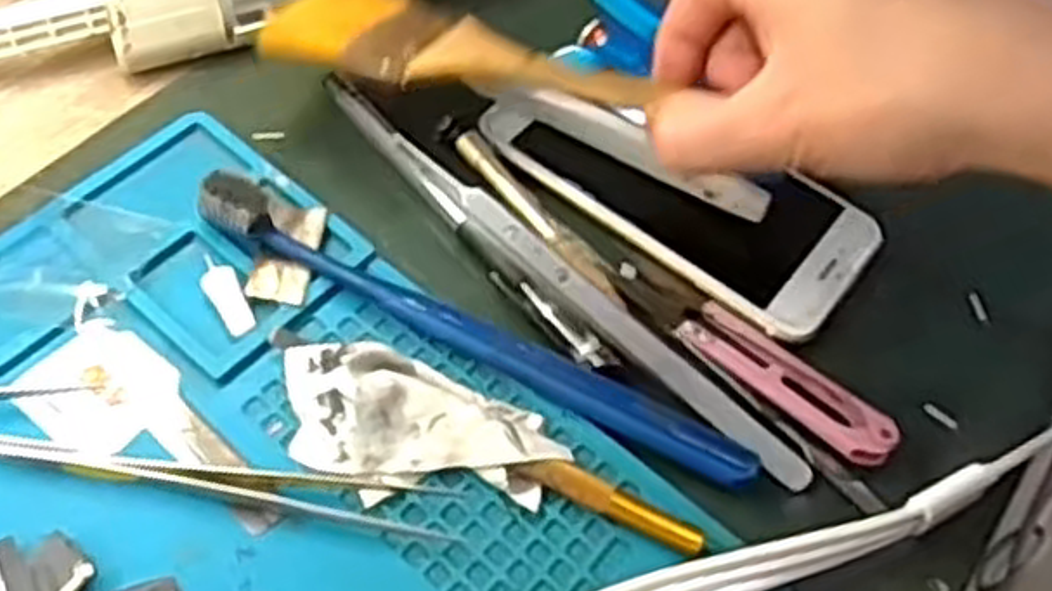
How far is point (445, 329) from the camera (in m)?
0.340
